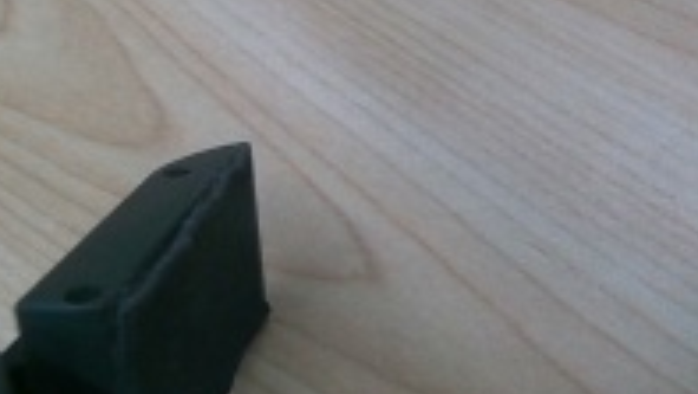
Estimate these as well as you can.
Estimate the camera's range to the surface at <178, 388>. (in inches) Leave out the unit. 2.8
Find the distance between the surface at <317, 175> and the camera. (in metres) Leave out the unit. 0.117
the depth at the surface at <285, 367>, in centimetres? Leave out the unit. 10.6
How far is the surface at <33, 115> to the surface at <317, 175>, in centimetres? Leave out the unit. 4.6
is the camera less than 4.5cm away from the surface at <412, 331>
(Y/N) N
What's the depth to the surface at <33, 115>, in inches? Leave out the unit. 5.0
